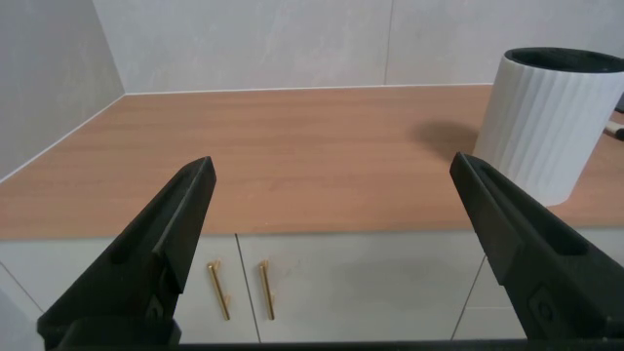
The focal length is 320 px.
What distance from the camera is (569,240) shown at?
0.271ft

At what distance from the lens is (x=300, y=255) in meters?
0.493

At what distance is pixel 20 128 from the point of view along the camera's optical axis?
608 mm

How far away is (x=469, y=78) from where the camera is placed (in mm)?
956

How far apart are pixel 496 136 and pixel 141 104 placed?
33.43 inches

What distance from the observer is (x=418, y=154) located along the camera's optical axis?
60.9cm

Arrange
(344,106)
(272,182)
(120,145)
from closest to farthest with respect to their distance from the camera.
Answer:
(272,182)
(120,145)
(344,106)

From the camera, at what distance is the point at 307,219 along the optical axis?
46.1cm

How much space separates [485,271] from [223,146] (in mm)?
540

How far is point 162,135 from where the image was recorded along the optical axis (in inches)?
27.67

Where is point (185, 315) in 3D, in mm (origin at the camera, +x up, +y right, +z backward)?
(-253, -231, -588)

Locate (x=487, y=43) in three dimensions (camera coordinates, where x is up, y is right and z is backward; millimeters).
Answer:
(393, 514, -900)

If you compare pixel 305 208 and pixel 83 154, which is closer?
pixel 305 208

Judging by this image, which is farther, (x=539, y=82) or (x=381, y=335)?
(x=381, y=335)

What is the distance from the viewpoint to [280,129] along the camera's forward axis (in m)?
0.717

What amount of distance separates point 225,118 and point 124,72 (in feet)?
1.266

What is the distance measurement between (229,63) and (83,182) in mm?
514

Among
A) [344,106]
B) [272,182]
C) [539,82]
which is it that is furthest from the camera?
[344,106]

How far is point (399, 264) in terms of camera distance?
51.9 centimetres

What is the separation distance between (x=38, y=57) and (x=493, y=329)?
43.81 inches

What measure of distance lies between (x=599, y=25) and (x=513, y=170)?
2.625ft

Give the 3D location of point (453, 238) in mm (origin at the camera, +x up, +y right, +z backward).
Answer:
(-89, 220, -480)
